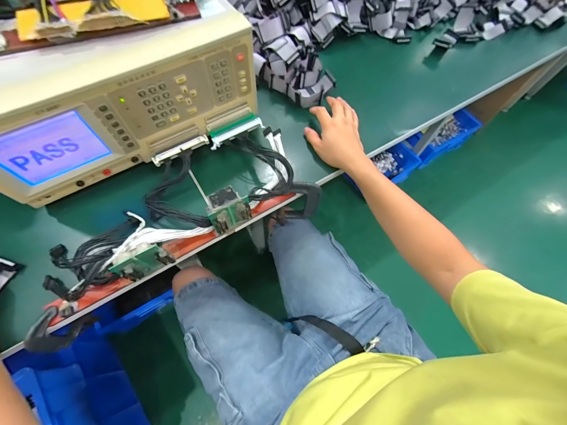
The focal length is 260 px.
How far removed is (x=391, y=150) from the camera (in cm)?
133.6

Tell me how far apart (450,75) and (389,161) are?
57.9 centimetres

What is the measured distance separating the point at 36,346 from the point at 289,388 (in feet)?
1.226

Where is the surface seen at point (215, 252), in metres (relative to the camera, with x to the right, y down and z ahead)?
(-0.310, 0.185, 1.192)

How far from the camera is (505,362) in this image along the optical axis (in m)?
0.256

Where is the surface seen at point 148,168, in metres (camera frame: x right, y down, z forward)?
(-0.243, -0.080, 0.470)

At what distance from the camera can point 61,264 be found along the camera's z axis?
389mm

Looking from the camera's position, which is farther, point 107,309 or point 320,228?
point 320,228

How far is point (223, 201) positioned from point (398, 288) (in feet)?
3.676

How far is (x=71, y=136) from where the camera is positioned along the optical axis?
374 mm

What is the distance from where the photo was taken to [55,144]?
370 millimetres

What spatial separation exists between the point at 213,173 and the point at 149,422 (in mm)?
987

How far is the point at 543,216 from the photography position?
176.4 cm

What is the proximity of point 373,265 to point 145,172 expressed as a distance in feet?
3.628

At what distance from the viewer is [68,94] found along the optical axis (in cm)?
32.9

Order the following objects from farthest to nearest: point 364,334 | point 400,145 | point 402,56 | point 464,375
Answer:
point 400,145
point 402,56
point 364,334
point 464,375

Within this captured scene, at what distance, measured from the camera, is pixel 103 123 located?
375 millimetres

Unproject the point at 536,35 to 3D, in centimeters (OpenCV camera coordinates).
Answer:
(72.7, -51.0, 74.9)

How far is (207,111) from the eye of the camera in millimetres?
466

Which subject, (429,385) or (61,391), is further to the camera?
(61,391)

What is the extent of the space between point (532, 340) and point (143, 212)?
0.533 m

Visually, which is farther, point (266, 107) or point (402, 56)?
point (402, 56)

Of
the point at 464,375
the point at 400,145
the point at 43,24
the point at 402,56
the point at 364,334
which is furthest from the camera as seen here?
the point at 400,145
